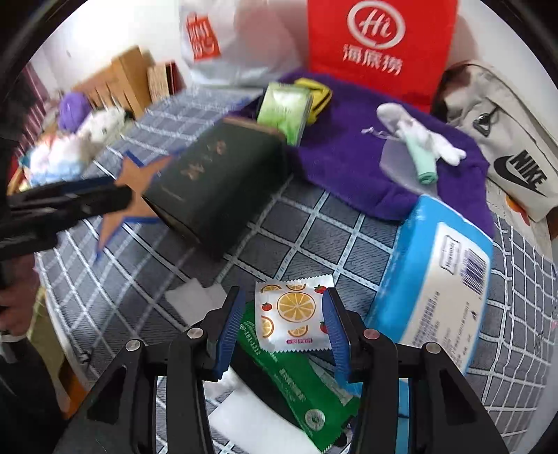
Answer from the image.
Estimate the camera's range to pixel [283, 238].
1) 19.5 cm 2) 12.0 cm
1) 19.5 cm
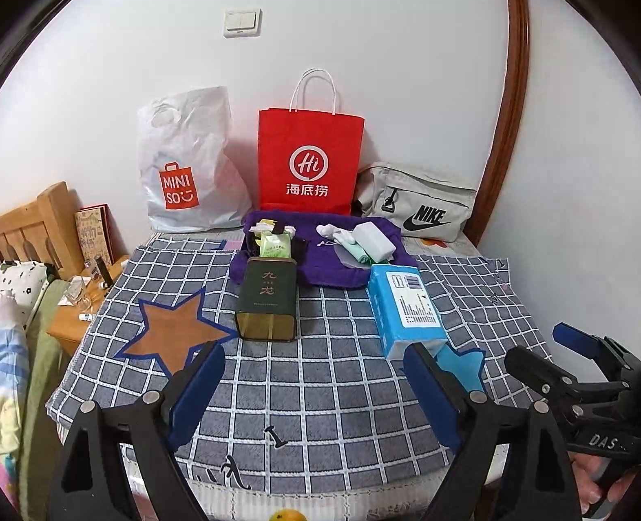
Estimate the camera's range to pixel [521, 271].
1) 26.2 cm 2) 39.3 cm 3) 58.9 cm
3) 58.9 cm
